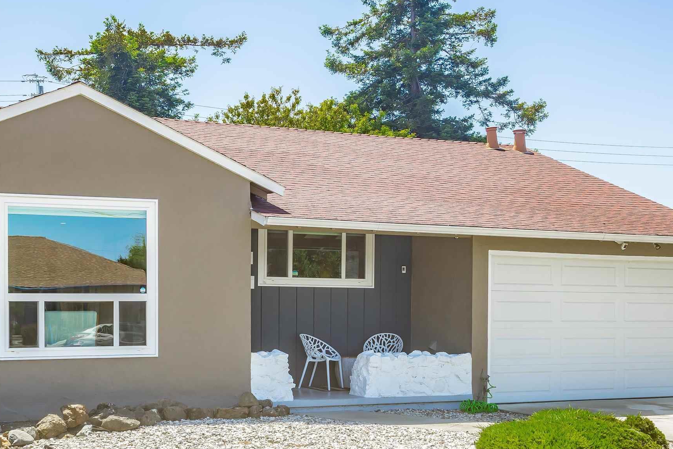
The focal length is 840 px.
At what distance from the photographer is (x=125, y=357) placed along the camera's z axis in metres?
9.47

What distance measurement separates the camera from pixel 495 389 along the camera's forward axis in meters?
12.0

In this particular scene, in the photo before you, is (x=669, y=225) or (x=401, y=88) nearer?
(x=669, y=225)

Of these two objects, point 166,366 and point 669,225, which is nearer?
point 166,366

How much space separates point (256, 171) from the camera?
1136 centimetres

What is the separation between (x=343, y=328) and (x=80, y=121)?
5.42m

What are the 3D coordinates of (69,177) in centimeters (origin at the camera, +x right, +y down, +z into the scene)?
(-302, -54, 936)

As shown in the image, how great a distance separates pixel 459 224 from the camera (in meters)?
11.4

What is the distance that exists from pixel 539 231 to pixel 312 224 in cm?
337

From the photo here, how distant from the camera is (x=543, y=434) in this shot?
7264 millimetres

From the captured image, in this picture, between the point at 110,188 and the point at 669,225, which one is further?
the point at 669,225

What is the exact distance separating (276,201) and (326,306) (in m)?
2.47

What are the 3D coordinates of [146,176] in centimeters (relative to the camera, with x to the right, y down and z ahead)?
(-222, -56, 973)

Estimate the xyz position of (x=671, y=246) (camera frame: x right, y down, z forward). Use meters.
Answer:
(5.10, 0.35, 13.53)

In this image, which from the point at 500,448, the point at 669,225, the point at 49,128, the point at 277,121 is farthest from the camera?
the point at 277,121

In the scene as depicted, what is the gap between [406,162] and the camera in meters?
15.0

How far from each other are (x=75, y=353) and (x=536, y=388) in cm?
665

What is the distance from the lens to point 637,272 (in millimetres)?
13346

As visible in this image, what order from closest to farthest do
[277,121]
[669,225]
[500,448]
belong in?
[500,448] < [669,225] < [277,121]

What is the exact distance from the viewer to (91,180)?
31.0 ft

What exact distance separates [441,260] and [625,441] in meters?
5.87

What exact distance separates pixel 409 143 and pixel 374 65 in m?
18.5

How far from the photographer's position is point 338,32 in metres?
35.4
